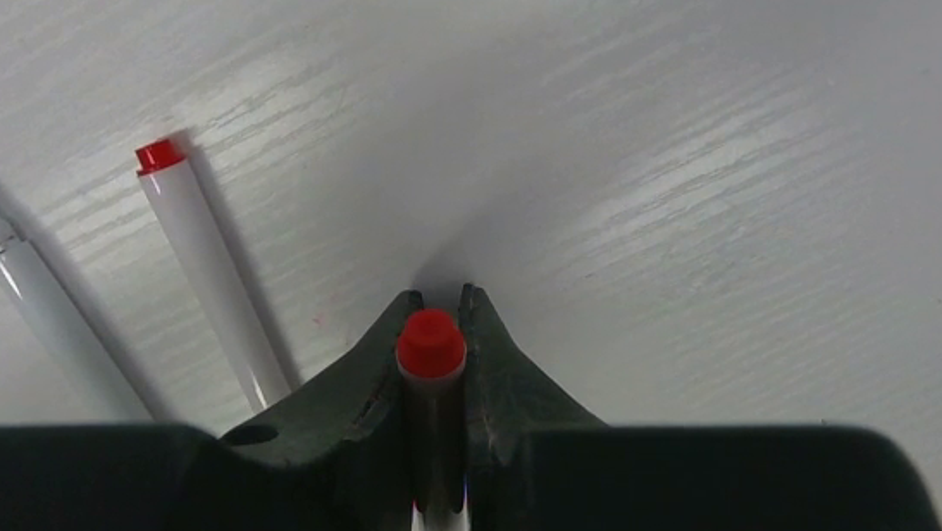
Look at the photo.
distance from fingertips to the red-ended pen at <431, 354> (cm)? 5 centimeters
